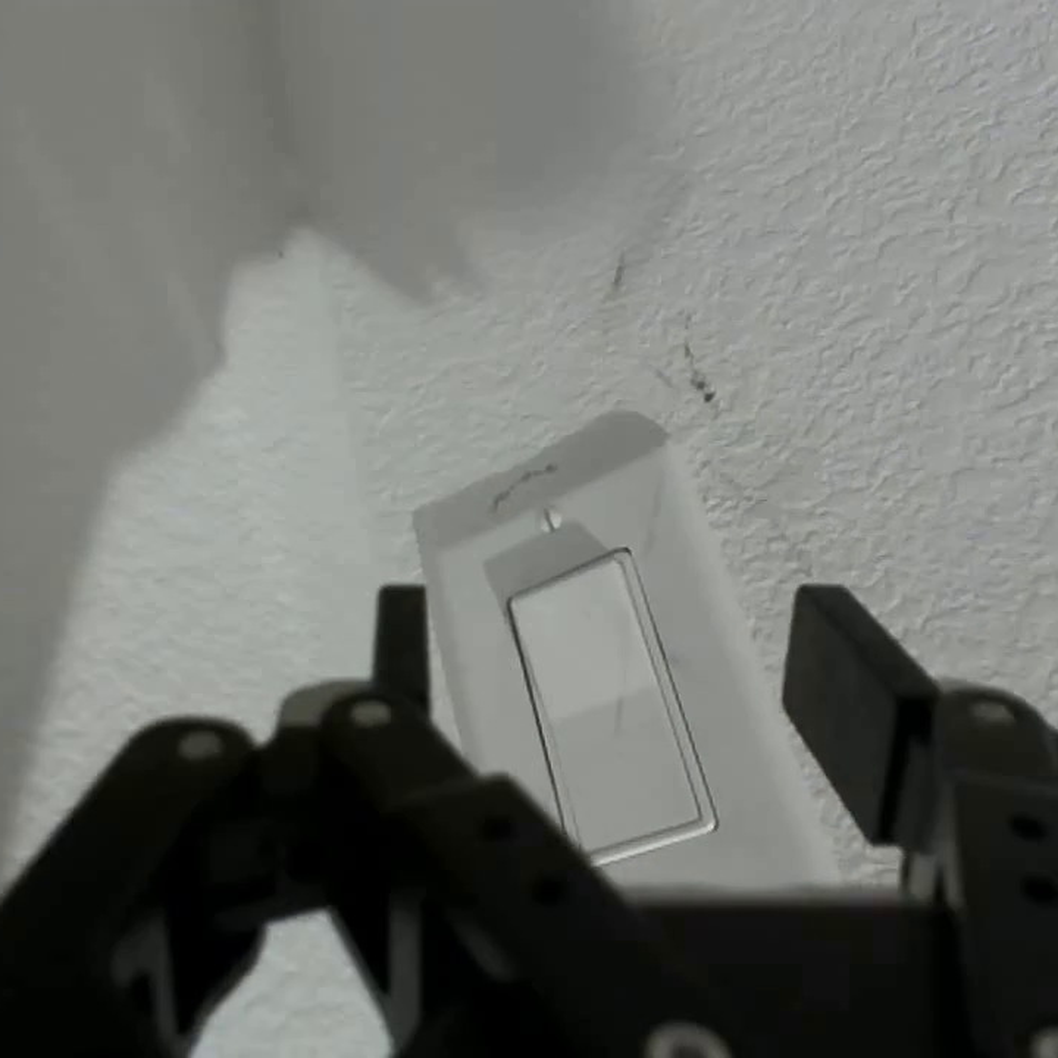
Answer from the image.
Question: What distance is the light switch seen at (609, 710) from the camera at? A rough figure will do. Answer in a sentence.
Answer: The z-distance from the camera to the light switch seen at (609, 710) is 24 cm.

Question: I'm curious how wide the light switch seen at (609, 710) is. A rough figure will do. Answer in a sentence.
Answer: Edge to edge, the light switch seen at (609, 710) spans 3 cm.

